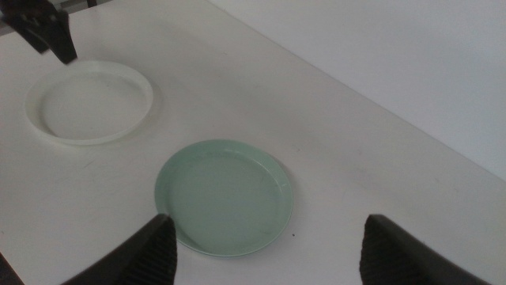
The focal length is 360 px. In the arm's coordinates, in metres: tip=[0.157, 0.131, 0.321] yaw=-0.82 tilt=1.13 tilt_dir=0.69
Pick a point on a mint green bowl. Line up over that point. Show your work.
Mint green bowl: at (223, 196)
Spot straight below the gripper: below the picture
Offset right in the picture ≈ -0.012 m
Offset up in the picture ≈ 0.235 m
Picture right, in the arm's axes = (cos(yaw), sin(yaw)) = (cos(-0.82), sin(-0.82)) = (0.682, -0.731)
Picture up, in the arm's axes = (-sin(yaw), cos(yaw)) = (0.731, 0.682)
Move = offset right × picture right + offset up × picture up = -0.012 × (0.682, -0.731) + 0.235 × (0.731, 0.682) = (0.164, 0.169) m
New position = tip + move = (0.157, 0.131) + (0.164, 0.169) = (0.321, 0.300) m
Length of the move = √(0.164² + 0.169²) = 0.235 m
Already lined up (within 0.02 m)? 0.235 ≥ 0.02, so no
